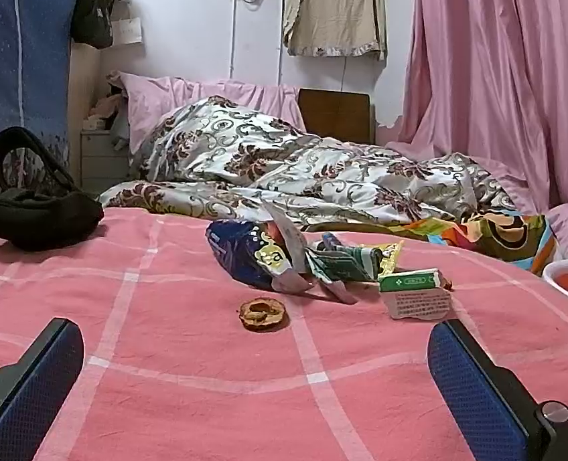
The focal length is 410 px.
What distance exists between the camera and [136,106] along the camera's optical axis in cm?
222.3

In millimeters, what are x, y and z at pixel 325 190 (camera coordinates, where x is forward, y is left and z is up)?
(1166, -120, 113)

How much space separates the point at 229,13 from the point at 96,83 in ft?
3.492

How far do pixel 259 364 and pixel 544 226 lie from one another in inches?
38.32

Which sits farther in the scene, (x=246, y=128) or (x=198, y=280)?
(x=246, y=128)

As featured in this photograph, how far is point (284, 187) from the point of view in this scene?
1.263 metres

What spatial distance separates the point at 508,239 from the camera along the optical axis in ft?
2.904

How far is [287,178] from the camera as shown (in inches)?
51.47

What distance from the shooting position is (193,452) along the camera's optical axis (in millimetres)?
136

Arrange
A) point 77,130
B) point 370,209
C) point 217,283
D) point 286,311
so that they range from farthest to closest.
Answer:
point 77,130 → point 370,209 → point 217,283 → point 286,311

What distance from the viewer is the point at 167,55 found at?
2606 mm

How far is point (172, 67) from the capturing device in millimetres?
2632

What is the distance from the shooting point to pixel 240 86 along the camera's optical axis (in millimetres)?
2686

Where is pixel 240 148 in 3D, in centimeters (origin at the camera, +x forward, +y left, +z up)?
(144.2, 15.2, 29.0)

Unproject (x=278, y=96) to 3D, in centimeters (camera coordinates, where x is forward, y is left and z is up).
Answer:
(272.2, 3.1, 91.6)

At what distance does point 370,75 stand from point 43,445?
3107 millimetres

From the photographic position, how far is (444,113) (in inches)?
70.11

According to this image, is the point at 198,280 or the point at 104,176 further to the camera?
the point at 104,176

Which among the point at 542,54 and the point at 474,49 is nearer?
the point at 542,54

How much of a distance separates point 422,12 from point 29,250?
7.325 ft

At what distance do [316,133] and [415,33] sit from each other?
98.9cm

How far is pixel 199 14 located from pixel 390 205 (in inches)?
90.02

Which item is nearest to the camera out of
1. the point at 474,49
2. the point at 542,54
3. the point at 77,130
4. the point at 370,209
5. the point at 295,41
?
the point at 370,209
